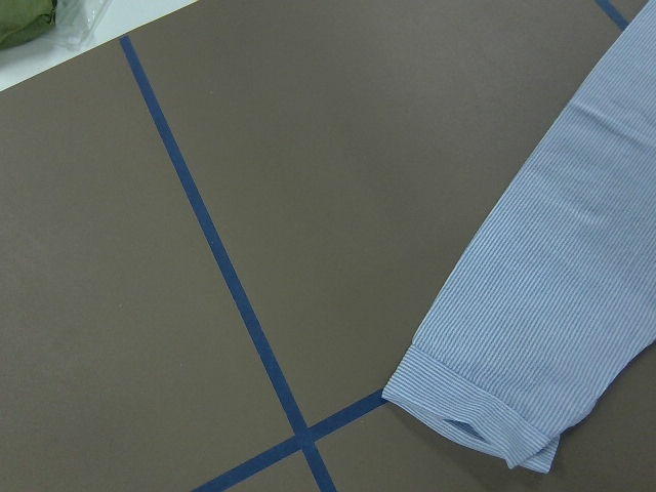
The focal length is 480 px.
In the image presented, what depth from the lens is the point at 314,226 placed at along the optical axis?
1.247 feet

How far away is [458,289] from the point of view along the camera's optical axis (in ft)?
1.161

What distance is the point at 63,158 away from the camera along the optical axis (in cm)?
41.7

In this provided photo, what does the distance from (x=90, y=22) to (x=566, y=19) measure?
524 mm

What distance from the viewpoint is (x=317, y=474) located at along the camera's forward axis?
32.5cm

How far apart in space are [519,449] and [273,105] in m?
0.328

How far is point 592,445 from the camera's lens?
0.317 m

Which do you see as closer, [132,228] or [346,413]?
[346,413]

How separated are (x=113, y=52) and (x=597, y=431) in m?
0.509

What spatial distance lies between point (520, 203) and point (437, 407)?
0.169 m

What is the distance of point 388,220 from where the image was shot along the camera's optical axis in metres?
0.377

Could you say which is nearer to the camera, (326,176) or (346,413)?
(346,413)

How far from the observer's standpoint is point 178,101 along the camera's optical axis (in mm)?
426

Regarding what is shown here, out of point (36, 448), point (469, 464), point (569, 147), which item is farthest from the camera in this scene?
point (569, 147)

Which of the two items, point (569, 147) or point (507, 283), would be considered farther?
point (569, 147)

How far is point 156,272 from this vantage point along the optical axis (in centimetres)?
37.8

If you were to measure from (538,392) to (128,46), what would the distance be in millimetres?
458

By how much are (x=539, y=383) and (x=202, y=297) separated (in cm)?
25.2

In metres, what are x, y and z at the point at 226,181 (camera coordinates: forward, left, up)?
(0.398, 0.086, 0.056)

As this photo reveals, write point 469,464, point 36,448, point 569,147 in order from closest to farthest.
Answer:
1. point 469,464
2. point 36,448
3. point 569,147

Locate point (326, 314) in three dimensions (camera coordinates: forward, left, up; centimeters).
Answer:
(35.8, 0.2, -4.9)

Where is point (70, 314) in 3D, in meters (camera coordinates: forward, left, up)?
(0.373, 0.202, -0.051)

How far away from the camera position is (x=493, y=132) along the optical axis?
1.290ft
